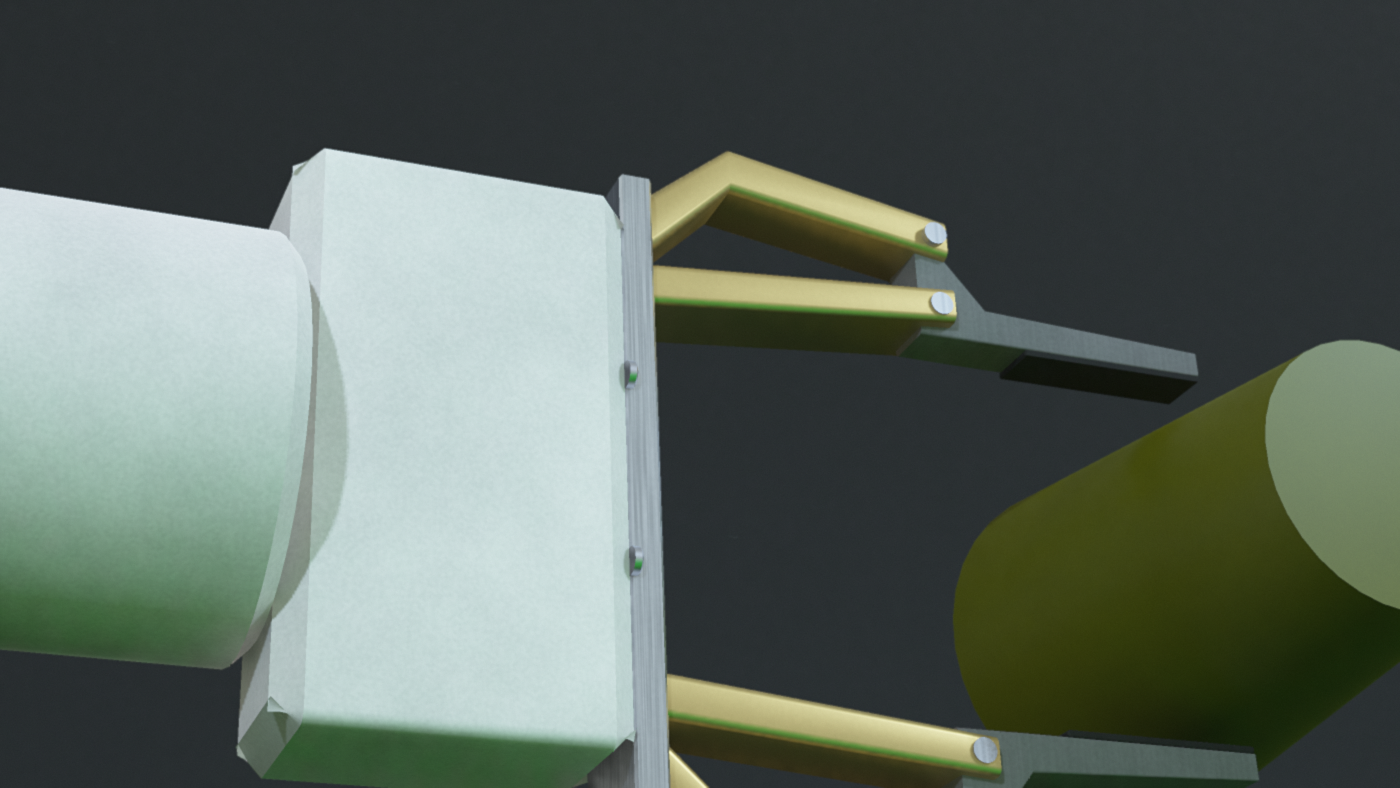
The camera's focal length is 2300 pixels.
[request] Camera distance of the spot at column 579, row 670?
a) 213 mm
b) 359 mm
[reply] b
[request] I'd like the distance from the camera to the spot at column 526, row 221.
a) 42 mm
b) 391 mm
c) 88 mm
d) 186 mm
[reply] b
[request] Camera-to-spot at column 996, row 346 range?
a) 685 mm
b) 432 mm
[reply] b
